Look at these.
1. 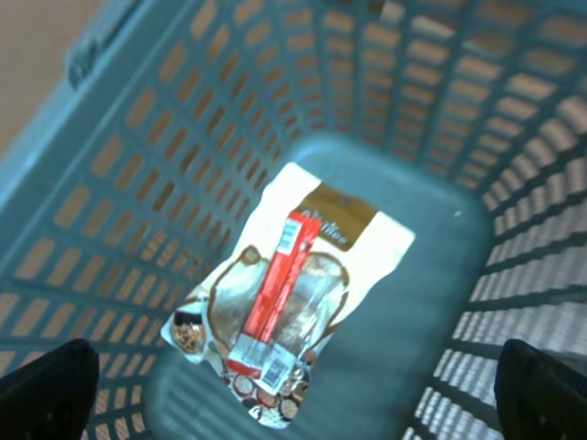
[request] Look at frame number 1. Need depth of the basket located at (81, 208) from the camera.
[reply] 9.3 inches.
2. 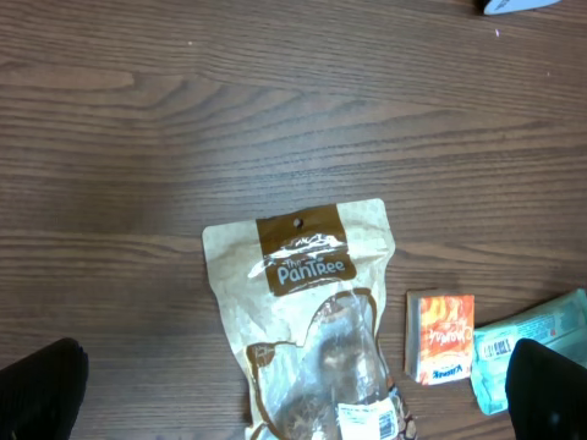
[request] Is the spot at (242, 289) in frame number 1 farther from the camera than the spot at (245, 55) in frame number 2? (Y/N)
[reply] Y.
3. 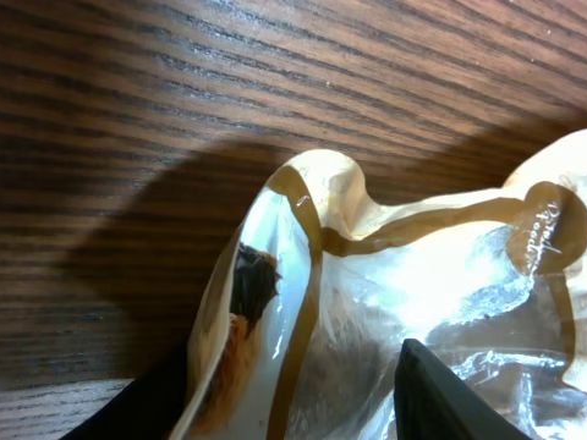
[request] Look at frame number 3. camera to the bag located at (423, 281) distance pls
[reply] 3.9 inches.
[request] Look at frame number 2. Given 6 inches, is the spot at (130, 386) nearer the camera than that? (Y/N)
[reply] N.
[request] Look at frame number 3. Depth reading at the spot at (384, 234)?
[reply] 3.7 inches.
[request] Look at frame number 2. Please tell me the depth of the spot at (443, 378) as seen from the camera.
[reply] 13.2 inches.
